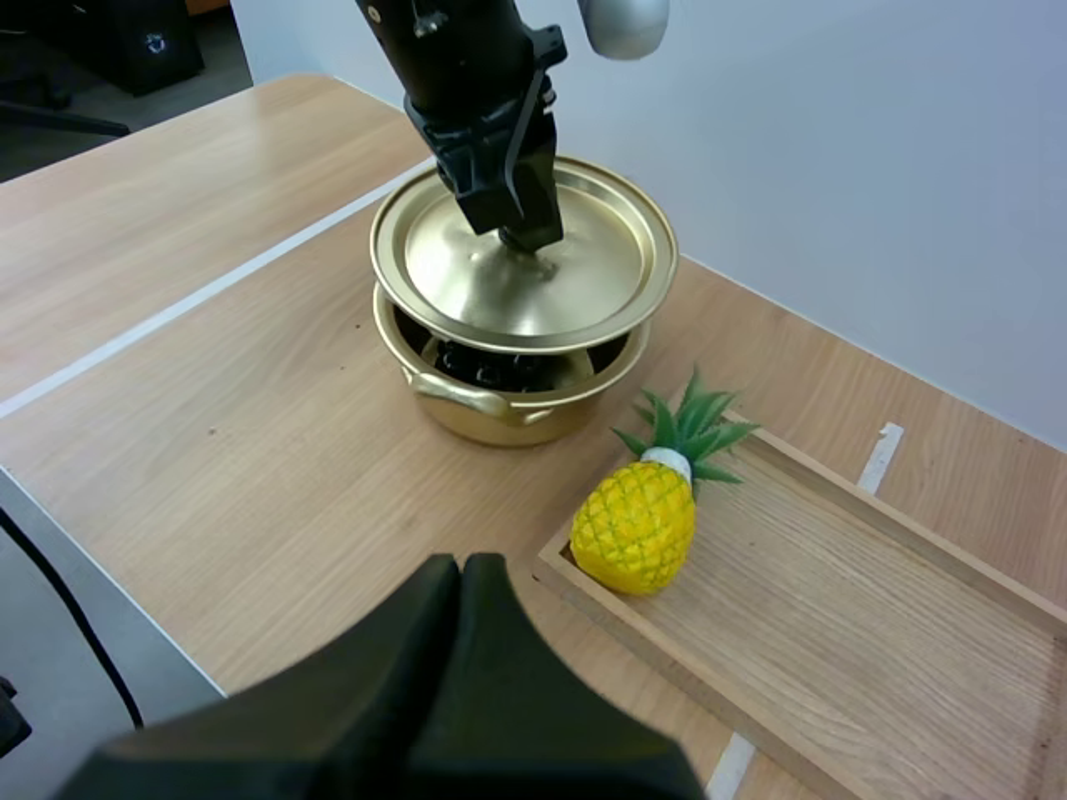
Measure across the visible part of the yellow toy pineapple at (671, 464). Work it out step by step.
Physical size ≈ 12.1 cm
Opposite edges: (594, 577), (721, 392)
Size in pixels = √((721 - 594)² + (577 - 392)²) = 224 px
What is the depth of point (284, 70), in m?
0.72
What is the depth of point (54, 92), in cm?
193.0
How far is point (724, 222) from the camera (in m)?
0.50
